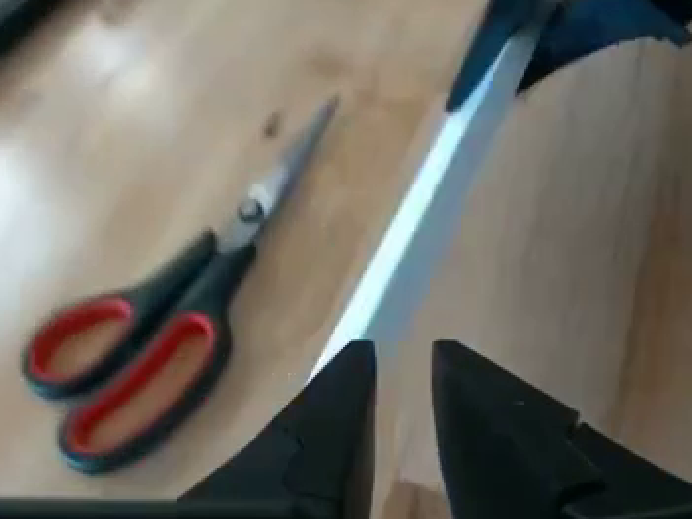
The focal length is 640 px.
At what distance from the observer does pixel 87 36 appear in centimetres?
39.7

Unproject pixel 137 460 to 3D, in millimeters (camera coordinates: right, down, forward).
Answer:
(-71, 68, 216)

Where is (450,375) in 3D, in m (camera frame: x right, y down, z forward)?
(0.015, 0.016, 0.090)

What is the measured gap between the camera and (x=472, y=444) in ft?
0.27

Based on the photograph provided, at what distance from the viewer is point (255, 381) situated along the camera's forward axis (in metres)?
0.23

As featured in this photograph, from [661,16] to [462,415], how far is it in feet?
0.53

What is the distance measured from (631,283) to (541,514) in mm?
186

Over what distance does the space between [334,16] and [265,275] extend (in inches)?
7.20

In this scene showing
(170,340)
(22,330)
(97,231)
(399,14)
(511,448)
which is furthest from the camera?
(399,14)

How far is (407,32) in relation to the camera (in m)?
0.34

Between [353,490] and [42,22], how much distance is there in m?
0.44

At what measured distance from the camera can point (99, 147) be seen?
326 mm

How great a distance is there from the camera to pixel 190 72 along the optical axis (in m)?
0.35

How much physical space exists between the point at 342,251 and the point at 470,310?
5.8 centimetres

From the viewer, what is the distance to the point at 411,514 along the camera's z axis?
191 mm

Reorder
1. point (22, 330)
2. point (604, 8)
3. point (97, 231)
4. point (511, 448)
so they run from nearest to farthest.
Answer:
point (511, 448)
point (604, 8)
point (22, 330)
point (97, 231)

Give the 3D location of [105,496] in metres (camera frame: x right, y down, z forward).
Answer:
(-0.080, 0.078, 0.210)

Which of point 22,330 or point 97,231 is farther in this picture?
point 97,231

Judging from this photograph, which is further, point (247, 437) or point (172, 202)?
point (172, 202)

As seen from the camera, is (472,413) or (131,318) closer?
(472,413)

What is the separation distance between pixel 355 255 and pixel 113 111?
175 mm

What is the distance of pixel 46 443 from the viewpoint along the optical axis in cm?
22.5

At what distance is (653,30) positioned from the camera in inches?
7.64
